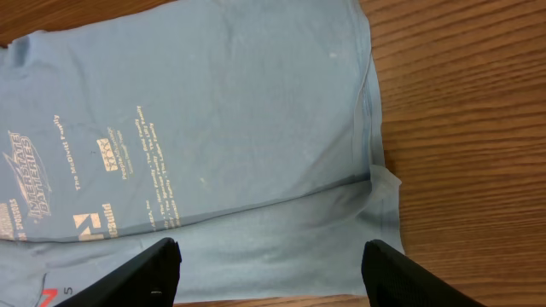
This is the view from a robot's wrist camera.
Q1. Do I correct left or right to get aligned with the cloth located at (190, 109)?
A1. Left

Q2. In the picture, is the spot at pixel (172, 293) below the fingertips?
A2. Yes

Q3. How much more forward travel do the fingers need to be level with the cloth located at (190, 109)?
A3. 22.7 cm

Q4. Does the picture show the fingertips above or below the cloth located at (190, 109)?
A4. Below

